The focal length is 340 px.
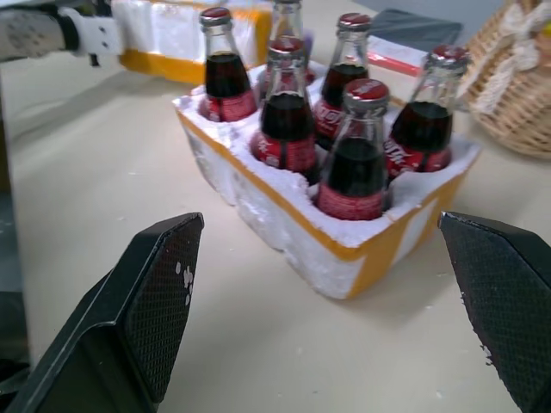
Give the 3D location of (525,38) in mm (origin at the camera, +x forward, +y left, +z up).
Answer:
(353, -265, 177)

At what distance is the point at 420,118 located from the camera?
0.256 m

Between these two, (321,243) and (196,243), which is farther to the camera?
(321,243)

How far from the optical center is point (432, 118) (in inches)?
9.89

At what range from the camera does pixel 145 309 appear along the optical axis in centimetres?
6.3

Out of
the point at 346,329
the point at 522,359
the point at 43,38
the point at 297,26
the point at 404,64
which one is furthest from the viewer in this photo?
the point at 404,64

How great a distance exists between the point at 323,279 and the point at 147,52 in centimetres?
44.8

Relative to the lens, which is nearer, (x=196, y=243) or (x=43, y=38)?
(x=196, y=243)

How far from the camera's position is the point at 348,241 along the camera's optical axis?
0.227 meters

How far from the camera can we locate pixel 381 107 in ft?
0.658

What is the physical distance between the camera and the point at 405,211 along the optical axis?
24.0 cm

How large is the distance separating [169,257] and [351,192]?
0.177 m

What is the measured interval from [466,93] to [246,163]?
0.316 m

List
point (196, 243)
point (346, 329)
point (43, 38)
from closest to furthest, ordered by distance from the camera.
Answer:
point (196, 243) → point (346, 329) → point (43, 38)

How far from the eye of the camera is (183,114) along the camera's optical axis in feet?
1.100

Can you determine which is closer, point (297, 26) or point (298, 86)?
point (298, 86)

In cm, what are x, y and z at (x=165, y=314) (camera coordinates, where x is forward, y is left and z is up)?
(7.2, 2.3, -2.3)

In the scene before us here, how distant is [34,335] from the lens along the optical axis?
0.957 feet

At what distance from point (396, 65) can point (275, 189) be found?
1.396 ft

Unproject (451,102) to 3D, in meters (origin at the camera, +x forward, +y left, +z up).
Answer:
(0.250, -0.133, 0.077)

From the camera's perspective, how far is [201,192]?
400 millimetres
